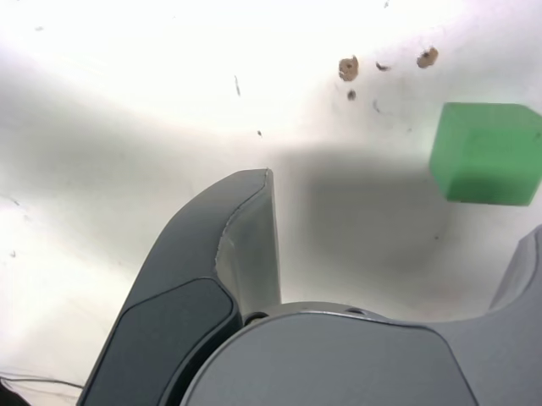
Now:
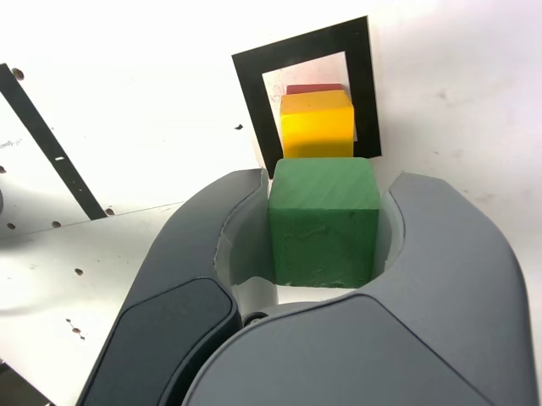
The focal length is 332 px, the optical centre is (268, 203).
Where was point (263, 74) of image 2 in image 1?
out of view
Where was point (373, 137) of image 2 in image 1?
out of view
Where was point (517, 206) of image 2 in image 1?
out of view
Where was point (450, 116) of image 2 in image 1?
out of view
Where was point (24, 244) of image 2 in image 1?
out of view
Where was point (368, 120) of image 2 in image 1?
out of view
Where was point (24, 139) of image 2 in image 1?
out of view
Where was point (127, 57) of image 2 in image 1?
out of view
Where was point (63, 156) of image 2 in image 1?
out of view
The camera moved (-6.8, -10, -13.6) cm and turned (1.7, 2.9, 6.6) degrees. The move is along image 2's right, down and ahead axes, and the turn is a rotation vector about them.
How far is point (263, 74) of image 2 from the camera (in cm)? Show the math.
Same point in image 1: out of view, so can't triangulate
Depth ≈ 24.7 cm
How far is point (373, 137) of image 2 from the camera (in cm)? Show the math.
Same point in image 1: out of view, so can't triangulate
Depth ≈ 26.8 cm
